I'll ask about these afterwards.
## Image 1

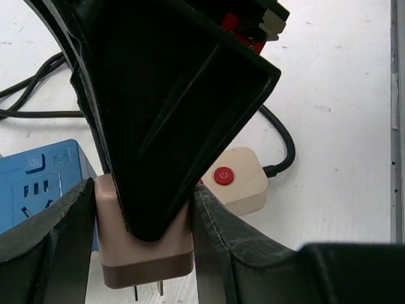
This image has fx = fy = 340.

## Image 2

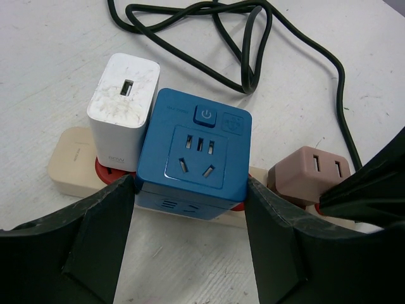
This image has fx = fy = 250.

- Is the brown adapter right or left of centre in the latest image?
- right
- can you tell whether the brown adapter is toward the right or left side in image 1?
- left
